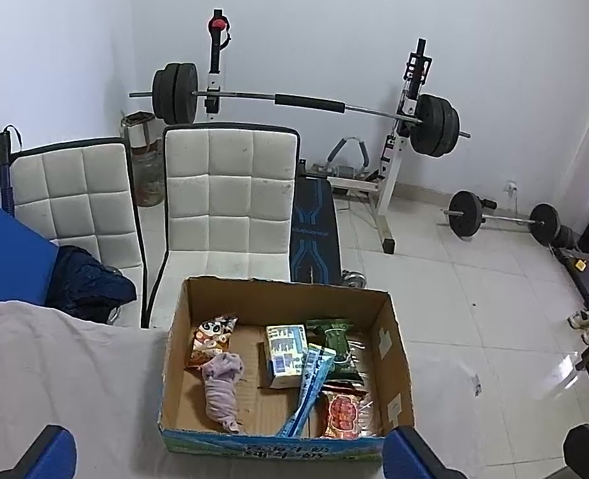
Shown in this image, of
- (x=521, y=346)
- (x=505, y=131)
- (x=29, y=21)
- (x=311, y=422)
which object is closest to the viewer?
(x=311, y=422)

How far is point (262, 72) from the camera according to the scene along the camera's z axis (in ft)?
6.641

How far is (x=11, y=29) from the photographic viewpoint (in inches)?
31.66

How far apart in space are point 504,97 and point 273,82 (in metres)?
1.430

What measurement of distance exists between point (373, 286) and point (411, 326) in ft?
0.914

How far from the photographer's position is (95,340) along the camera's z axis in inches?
22.98

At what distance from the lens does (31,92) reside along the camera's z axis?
3.261ft

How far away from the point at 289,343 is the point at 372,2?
1.948 m

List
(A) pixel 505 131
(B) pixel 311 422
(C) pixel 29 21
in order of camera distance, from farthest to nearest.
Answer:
(A) pixel 505 131 > (C) pixel 29 21 > (B) pixel 311 422

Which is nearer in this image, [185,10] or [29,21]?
[29,21]

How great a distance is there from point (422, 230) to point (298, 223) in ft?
2.955

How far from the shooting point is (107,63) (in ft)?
5.200

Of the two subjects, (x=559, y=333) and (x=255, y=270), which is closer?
(x=255, y=270)

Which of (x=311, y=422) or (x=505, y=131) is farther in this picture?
(x=505, y=131)

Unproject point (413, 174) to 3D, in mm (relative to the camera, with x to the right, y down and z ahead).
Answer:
(784, -441, 2462)

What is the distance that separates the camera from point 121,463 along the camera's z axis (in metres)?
0.435

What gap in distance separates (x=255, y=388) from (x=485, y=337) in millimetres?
1577

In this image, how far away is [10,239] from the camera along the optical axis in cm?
82.1

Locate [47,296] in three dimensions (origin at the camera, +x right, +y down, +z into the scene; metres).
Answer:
(-0.685, 0.137, 0.922)

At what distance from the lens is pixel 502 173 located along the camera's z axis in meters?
2.439

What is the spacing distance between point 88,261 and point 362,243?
4.784ft

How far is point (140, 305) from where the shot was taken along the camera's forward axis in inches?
41.04

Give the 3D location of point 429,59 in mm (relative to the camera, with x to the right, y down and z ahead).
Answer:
(694, -916, 1734)
